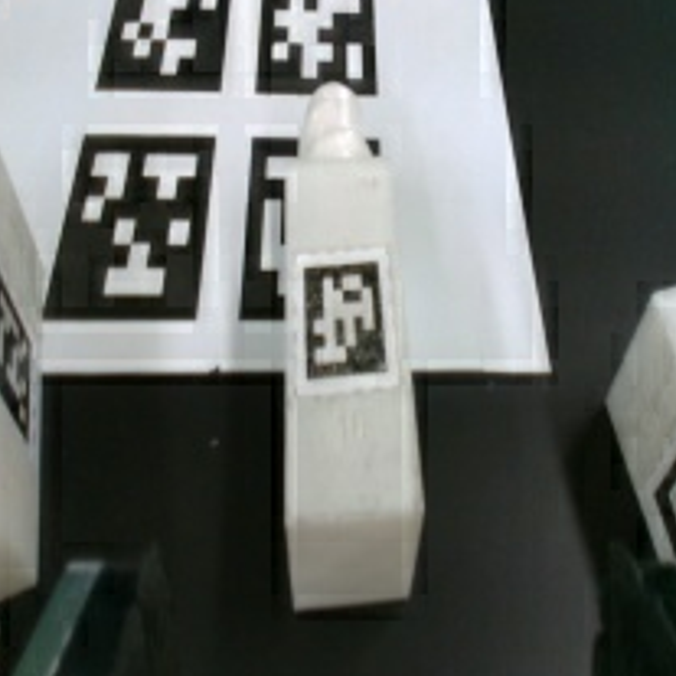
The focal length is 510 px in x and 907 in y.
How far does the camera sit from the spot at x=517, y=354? 15.8 cm.
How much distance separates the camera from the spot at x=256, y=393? 15.3 cm.
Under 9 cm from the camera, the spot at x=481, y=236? No.
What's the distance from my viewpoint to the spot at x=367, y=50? 20.7 cm.
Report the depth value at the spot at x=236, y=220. 17.5 cm.
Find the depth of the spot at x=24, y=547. 13.1 cm.
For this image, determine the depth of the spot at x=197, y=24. 21.1 cm.
